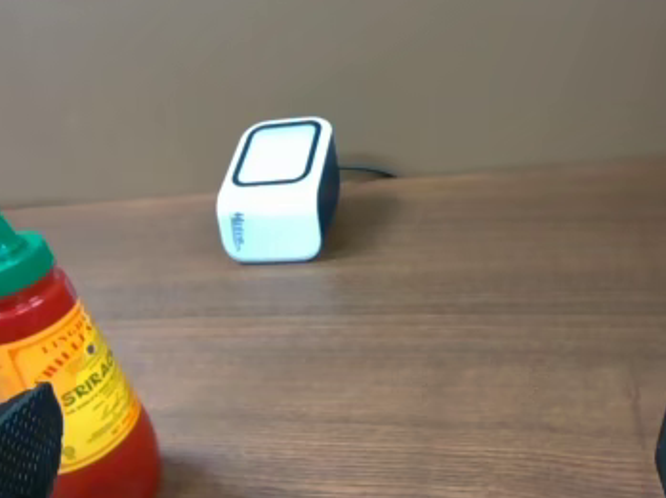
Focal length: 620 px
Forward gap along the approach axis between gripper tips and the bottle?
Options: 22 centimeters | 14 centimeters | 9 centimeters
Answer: 14 centimeters
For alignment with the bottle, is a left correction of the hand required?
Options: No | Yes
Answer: Yes
